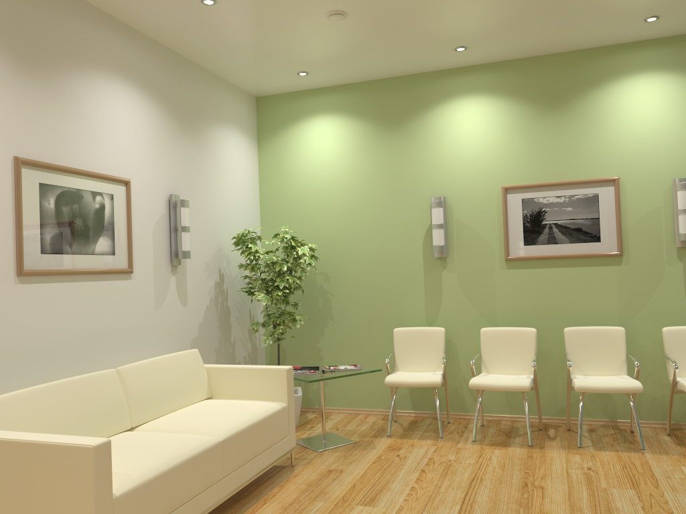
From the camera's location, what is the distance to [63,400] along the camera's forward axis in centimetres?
326

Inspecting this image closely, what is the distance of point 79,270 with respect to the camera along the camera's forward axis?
386 cm

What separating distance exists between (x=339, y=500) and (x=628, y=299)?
3.13 m

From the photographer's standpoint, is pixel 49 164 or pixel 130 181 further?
pixel 130 181

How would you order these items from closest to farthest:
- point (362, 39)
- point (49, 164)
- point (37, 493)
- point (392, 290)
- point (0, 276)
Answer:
point (37, 493)
point (0, 276)
point (49, 164)
point (362, 39)
point (392, 290)

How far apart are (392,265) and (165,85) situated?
104 inches

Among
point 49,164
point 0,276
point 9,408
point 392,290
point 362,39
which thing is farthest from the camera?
point 392,290

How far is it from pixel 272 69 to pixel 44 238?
9.11 ft

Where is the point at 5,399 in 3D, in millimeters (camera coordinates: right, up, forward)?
(-1687, -710, 2965)

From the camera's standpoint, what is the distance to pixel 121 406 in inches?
143

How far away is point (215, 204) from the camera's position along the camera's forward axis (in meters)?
5.52

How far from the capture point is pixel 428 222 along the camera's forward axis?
577 cm

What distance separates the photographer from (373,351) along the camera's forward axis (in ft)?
19.5

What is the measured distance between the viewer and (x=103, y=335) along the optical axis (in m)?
4.08

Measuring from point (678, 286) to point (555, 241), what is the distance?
1.06 metres

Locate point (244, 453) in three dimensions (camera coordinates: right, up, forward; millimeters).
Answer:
(-615, -1231, 3721)

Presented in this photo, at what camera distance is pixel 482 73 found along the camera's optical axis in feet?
18.4

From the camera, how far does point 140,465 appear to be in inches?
116

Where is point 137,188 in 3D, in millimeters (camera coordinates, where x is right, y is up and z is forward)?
(-1549, 518, 4482)

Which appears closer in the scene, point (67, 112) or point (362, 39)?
point (67, 112)

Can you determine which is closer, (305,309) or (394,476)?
(394,476)

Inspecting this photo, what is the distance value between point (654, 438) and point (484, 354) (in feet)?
4.86

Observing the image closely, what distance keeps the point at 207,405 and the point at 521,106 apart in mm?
3796
